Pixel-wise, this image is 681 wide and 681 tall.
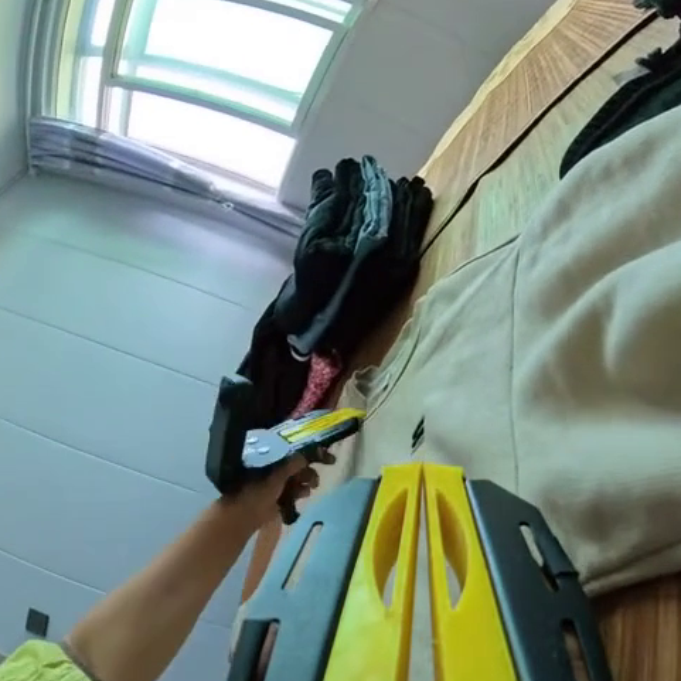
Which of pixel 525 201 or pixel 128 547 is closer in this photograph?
pixel 525 201

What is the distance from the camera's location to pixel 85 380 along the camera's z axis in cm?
183.7

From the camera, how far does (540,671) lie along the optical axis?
4.3 cm

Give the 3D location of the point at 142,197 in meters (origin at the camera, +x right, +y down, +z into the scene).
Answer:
(-1.370, -1.062, 2.644)

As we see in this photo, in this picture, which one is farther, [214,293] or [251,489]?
[214,293]

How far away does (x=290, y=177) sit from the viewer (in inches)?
93.27

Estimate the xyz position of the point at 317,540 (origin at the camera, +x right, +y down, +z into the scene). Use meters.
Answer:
(-0.007, 0.045, 0.083)

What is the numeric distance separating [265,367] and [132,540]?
118.1 cm

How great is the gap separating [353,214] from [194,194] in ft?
7.079

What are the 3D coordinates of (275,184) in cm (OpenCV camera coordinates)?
(-42.9, -99.8, 253.7)

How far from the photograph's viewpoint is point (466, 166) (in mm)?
712

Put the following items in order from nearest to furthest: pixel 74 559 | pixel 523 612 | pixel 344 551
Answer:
pixel 523 612 < pixel 344 551 < pixel 74 559

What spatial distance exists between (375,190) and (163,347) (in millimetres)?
1655

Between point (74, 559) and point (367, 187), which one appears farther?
point (74, 559)

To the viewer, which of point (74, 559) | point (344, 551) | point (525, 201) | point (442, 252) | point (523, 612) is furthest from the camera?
point (74, 559)

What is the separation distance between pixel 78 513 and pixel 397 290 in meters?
1.678

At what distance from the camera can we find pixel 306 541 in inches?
3.37

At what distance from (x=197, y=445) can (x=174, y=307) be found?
82.3 cm

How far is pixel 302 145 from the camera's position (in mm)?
2205

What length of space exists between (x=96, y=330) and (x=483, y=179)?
209.0 centimetres

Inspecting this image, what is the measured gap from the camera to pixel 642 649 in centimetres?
7.2

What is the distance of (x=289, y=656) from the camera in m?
0.055

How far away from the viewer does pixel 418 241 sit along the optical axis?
71.6cm
